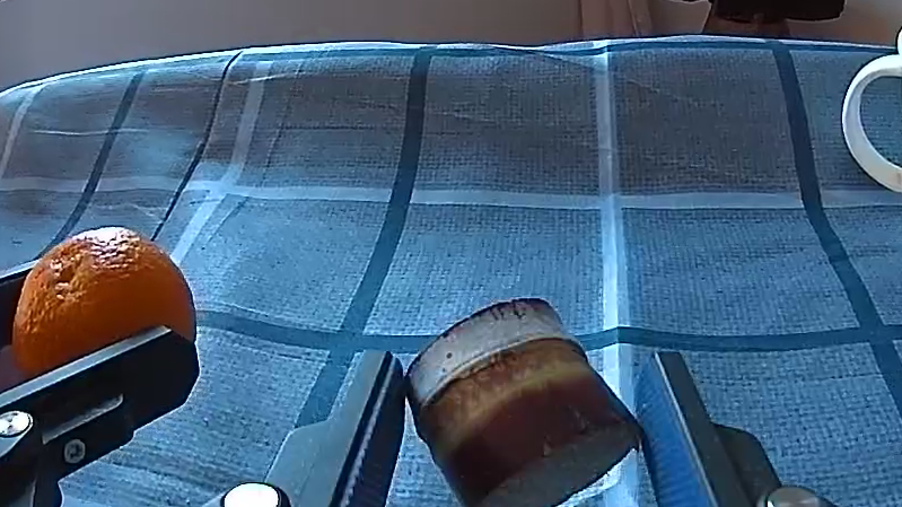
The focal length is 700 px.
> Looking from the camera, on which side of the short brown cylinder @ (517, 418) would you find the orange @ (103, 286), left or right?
left
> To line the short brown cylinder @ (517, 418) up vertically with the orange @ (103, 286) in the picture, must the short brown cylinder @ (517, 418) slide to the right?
no
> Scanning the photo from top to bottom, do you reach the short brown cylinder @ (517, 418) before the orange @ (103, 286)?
no
